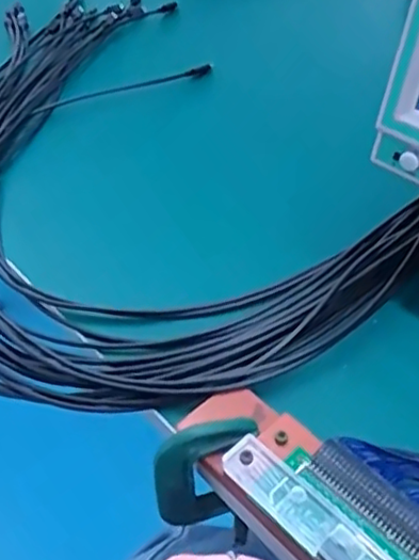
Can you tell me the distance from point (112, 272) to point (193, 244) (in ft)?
0.265

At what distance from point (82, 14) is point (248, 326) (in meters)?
0.493

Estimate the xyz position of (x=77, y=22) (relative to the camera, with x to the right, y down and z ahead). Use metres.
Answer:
(-0.147, -0.286, 0.732)

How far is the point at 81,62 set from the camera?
0.685 meters

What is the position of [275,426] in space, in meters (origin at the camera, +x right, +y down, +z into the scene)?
(0.035, 0.078, 0.369)

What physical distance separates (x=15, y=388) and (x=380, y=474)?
0.226 meters

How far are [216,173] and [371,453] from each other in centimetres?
34.3

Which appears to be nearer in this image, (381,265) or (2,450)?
(381,265)

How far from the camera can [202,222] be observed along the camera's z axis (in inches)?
24.72

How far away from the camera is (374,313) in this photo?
43.7cm

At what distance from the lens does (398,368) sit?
1.393 feet

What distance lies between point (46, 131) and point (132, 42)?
0.187 metres

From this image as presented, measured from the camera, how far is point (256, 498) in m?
0.339

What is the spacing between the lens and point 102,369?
0.421 m

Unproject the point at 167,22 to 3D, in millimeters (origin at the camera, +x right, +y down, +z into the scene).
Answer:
(-48, -294, 756)

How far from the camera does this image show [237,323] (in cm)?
42.9

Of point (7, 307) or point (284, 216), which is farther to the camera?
point (284, 216)

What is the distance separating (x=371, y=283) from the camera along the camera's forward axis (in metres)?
0.445

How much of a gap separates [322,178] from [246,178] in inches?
3.19

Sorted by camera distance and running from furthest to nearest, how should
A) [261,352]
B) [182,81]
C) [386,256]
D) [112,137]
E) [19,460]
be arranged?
[19,460] → [182,81] → [112,137] → [386,256] → [261,352]

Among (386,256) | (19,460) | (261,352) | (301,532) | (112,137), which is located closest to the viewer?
(301,532)

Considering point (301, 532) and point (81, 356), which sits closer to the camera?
point (301, 532)

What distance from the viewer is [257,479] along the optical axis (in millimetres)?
346
